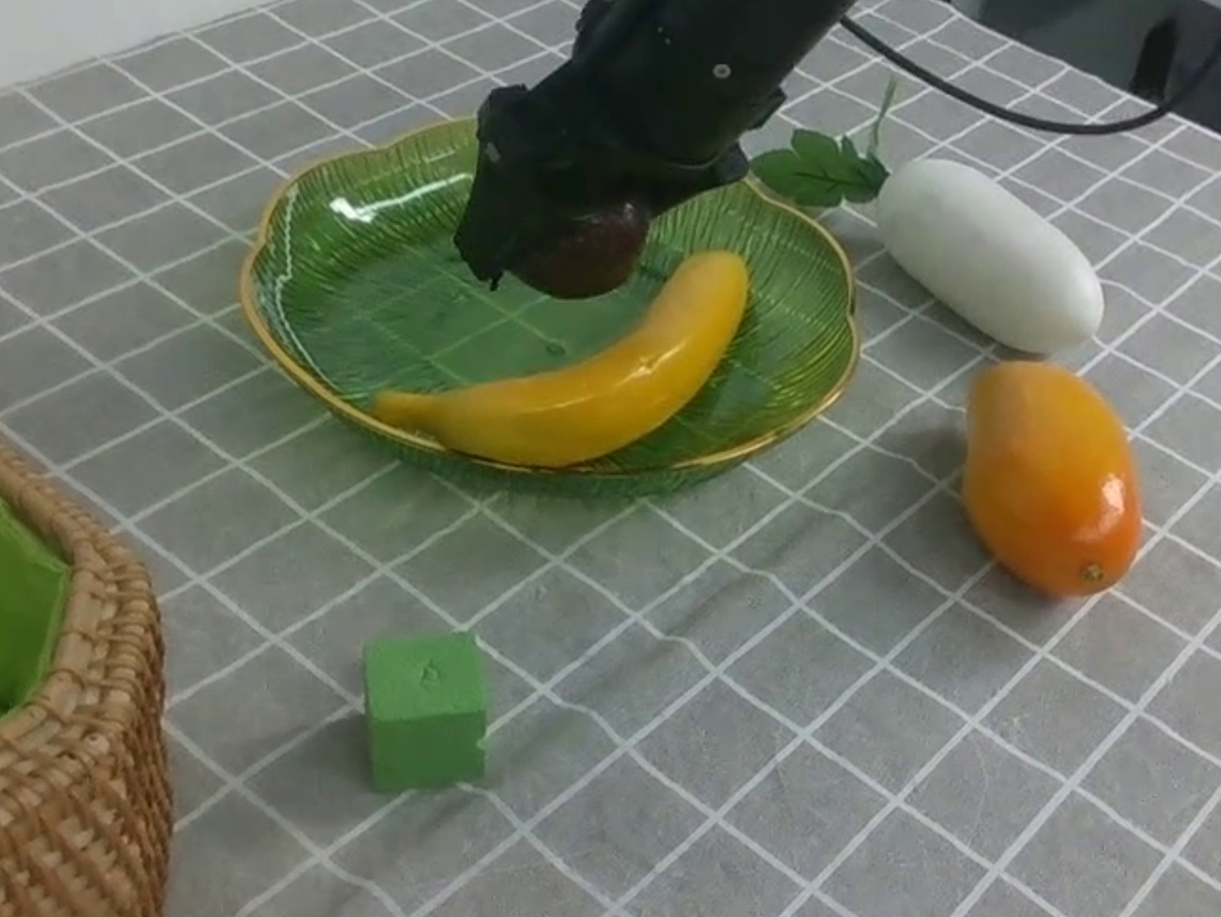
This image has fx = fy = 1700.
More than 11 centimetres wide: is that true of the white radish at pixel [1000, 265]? No
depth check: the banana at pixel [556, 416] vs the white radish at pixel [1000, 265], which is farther The white radish
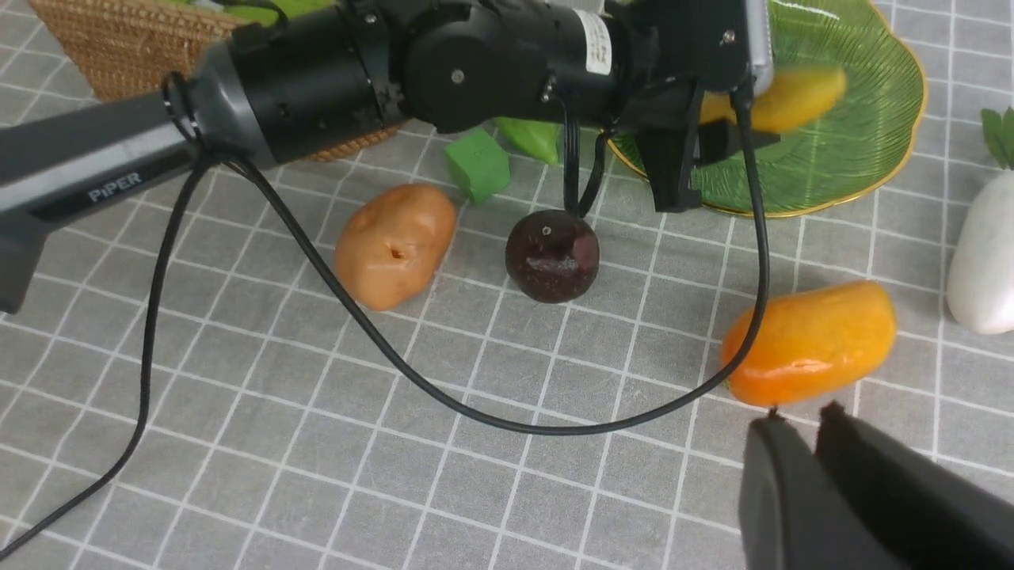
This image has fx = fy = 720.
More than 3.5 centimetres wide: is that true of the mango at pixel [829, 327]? Yes
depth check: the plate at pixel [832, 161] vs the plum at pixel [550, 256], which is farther The plate
